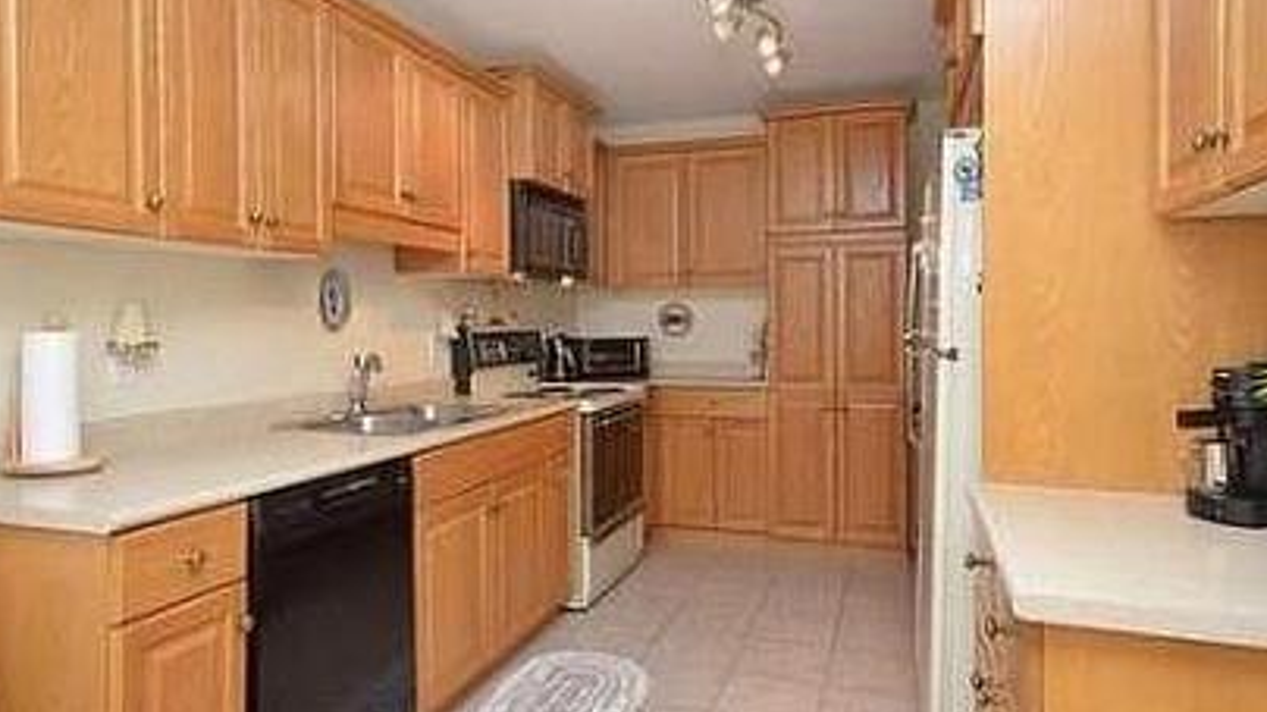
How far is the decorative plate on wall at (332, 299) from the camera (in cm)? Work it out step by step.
Opposite edges: (333, 265), (333, 332)
True size ≈ 24.2 cm
Apparent size = 332 − 265 = 67 px
Focal length ≈ 860 px
Distance from the camera = focal length × true size / apparent size = 860 × 24.2 / 67 = 310.6 cm
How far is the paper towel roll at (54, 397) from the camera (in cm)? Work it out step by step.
Opposite edges: (50, 329), (50, 464)
True size ≈ 28.9 cm
Apparent size = 464 − 329 = 135 px
Distance from the camera = focal length × true size / apparent size = 860 × 28.9 / 135 = 184.1 cm
